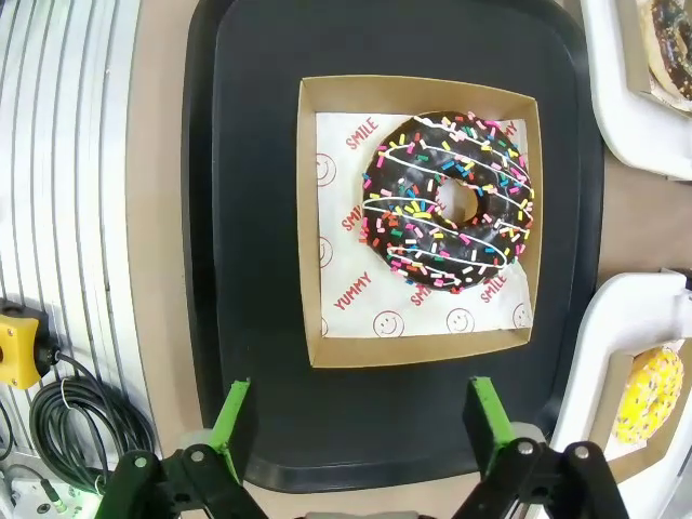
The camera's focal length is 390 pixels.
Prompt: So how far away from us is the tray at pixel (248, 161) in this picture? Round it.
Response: 21cm

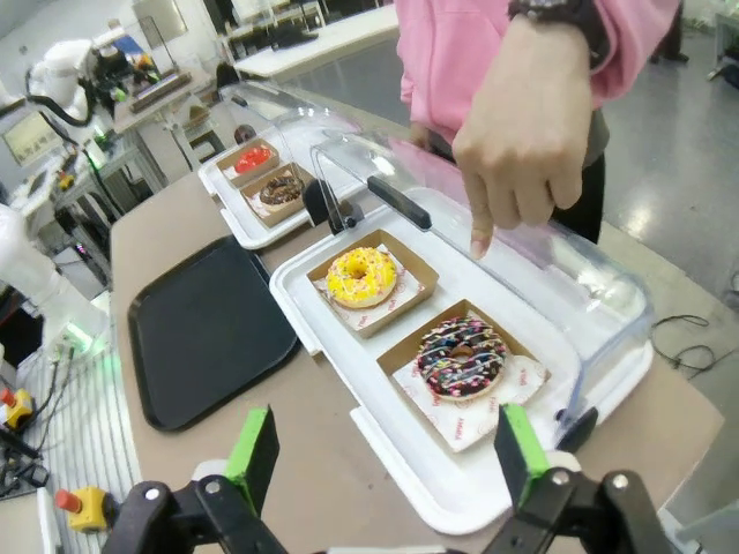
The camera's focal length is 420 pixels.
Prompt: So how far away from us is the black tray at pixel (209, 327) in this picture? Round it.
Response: 61cm

